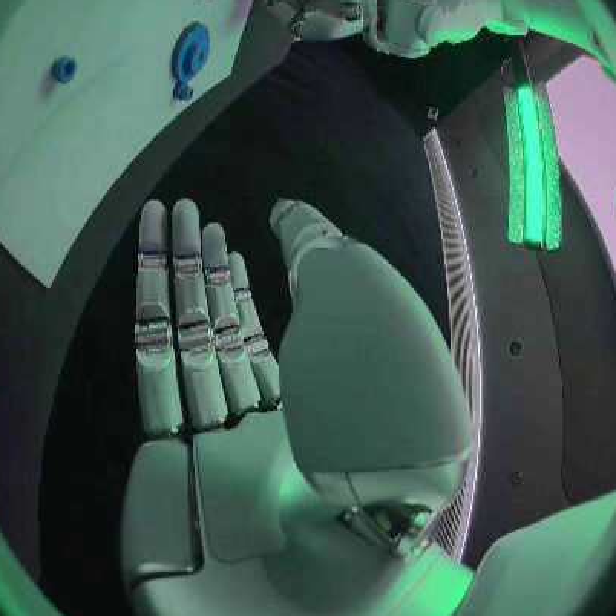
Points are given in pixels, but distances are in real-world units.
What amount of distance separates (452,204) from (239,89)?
78.73 inches

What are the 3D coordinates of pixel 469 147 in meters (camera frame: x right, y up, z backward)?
(1.770, 1.328, -1.556)

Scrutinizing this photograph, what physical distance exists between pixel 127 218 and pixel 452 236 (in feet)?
6.67

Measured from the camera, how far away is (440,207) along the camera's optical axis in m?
1.69

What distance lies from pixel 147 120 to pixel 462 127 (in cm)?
295.9

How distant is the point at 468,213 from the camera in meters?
1.45

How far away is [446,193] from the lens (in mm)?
1680

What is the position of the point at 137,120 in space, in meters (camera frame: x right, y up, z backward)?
(-0.180, 0.156, -0.134)

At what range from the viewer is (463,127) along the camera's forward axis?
1664 mm

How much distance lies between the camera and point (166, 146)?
0.23m

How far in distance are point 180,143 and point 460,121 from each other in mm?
3012

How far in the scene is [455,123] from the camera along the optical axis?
1775mm

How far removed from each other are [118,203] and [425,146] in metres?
3.09

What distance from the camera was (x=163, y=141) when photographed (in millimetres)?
221

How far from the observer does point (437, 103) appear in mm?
1879

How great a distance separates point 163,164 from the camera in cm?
25.3

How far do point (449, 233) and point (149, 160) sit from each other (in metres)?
2.02

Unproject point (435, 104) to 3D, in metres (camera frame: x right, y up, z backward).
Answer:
(1.740, 2.098, -1.898)
